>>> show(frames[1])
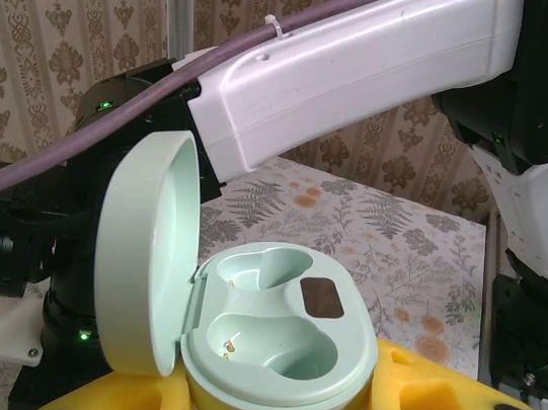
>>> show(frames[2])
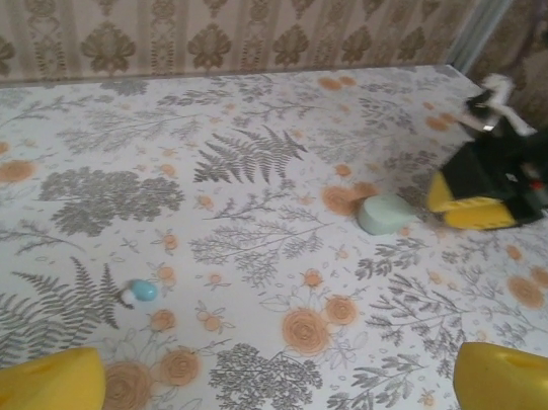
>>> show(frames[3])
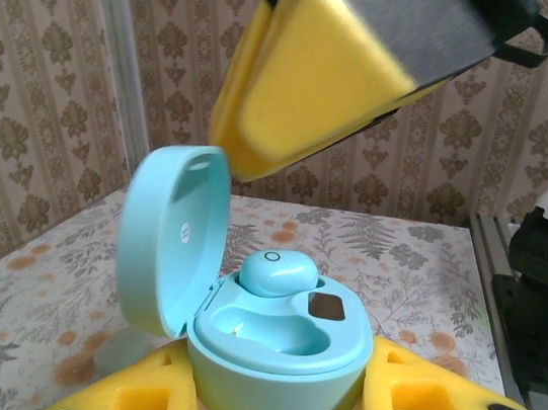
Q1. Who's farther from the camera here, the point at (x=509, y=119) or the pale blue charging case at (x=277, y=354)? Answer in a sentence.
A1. Between the point at (x=509, y=119) and the pale blue charging case at (x=277, y=354), the more distant from the lens is the point at (x=509, y=119).

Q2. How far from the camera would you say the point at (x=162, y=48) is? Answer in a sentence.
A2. Seen from the camera, the point at (x=162, y=48) lies at a depth of 81.9 centimetres.

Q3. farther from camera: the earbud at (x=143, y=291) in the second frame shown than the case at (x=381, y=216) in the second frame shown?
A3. No

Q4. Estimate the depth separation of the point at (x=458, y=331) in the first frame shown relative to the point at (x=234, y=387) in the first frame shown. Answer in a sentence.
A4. Along the depth axis, the point at (x=458, y=331) in the first frame shown lies beyond the point at (x=234, y=387) in the first frame shown by 42.0 centimetres.

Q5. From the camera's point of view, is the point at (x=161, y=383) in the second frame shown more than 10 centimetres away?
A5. Yes

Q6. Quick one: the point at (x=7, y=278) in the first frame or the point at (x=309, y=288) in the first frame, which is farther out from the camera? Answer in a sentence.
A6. Comparing the point at (x=7, y=278) in the first frame and the point at (x=309, y=288) in the first frame, the more distant object is the point at (x=7, y=278) in the first frame.

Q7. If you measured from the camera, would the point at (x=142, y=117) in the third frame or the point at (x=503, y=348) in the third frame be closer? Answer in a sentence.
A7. Between the point at (x=503, y=348) in the third frame and the point at (x=142, y=117) in the third frame, the nearer to the camera turns out to be the point at (x=503, y=348) in the third frame.

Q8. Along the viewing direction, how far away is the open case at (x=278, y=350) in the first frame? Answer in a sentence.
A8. The camera is separated from the open case at (x=278, y=350) in the first frame by 8.0 centimetres.

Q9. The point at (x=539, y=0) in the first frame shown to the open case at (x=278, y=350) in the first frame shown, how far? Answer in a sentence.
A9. The real-world distance between the point at (x=539, y=0) in the first frame shown and the open case at (x=278, y=350) in the first frame shown is approximately 22.0 centimetres.

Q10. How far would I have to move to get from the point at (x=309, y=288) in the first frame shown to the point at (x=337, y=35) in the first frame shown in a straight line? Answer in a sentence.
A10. The 3D distance between the point at (x=309, y=288) in the first frame shown and the point at (x=337, y=35) in the first frame shown comes to 14.8 centimetres.

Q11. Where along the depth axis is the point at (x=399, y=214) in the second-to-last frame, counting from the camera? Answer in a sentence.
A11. Judging by eye, the point at (x=399, y=214) in the second-to-last frame is 42.4 centimetres from the camera.

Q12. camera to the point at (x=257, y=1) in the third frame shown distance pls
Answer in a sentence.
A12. The point at (x=257, y=1) in the third frame shown sits 72.0 centimetres from the camera.

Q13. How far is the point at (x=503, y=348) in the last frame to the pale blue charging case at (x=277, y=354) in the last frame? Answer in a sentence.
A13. The direct distance between the point at (x=503, y=348) in the last frame and the pale blue charging case at (x=277, y=354) in the last frame works out to 47.5 centimetres.

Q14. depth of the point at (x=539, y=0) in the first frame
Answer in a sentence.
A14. The point at (x=539, y=0) in the first frame sits 19.9 centimetres from the camera.

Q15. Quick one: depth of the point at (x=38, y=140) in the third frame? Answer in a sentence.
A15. The camera sees the point at (x=38, y=140) in the third frame at a depth of 69.4 centimetres.

